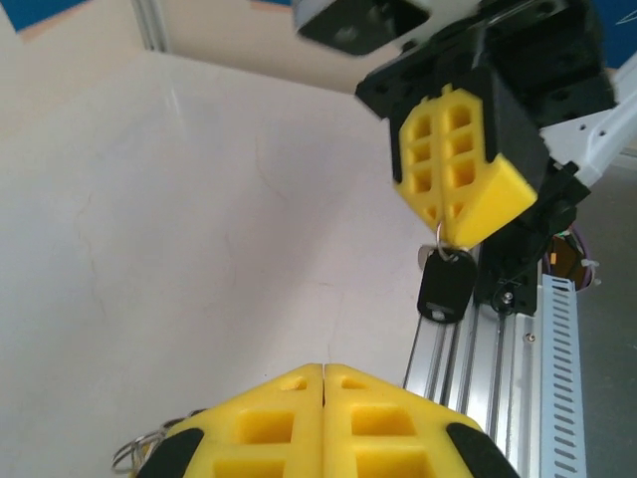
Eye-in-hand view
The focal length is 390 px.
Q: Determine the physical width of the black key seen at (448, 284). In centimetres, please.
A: about 2.0 centimetres
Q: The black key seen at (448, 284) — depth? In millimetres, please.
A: about 164 millimetres
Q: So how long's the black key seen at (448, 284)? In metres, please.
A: about 0.033 metres
